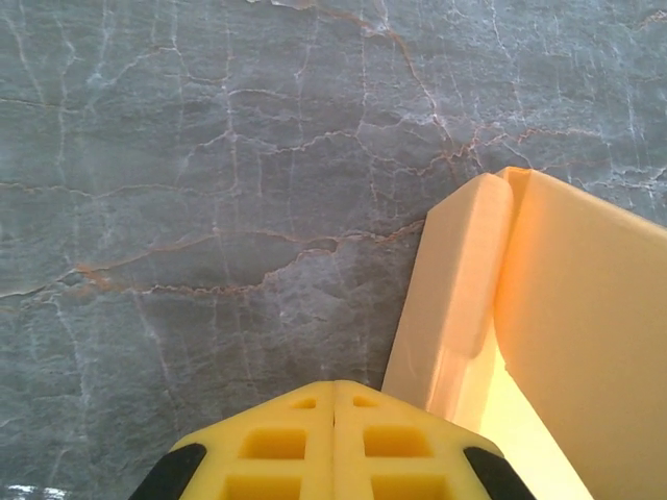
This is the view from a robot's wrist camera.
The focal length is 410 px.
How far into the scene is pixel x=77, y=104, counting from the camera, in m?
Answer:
0.114 meters or so.
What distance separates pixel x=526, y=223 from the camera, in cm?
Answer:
It's roughly 9.5 centimeters from the lens.
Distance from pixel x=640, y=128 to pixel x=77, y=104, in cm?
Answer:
Somewhere around 21.3 centimeters.
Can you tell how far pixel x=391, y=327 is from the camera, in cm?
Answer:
Roughly 13.2 centimeters from the viewpoint.
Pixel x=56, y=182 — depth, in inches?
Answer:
About 4.4 inches from the camera.
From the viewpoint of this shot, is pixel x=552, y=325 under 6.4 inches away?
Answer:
yep
